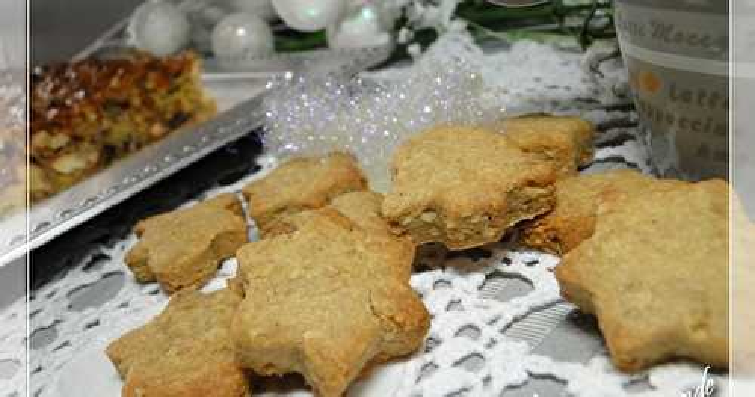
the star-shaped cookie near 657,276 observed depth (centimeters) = 37.1
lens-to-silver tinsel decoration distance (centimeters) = 49.0
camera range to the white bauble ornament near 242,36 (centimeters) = 60.0
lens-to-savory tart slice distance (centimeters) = 54.3
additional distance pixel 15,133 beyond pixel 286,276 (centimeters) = 12.3
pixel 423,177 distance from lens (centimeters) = 41.8
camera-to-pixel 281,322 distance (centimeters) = 38.1
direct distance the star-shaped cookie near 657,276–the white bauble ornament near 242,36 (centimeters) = 27.7
